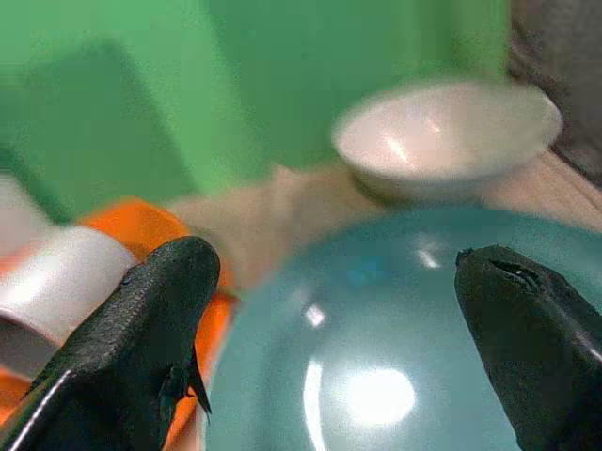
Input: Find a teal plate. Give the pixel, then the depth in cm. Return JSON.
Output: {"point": [376, 376], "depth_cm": 19}
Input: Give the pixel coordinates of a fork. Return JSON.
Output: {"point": null}
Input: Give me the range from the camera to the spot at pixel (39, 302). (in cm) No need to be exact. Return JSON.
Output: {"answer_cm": 20}
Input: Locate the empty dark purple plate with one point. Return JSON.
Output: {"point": null}
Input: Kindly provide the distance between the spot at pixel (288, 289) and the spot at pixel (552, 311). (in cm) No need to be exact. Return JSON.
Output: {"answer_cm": 17}
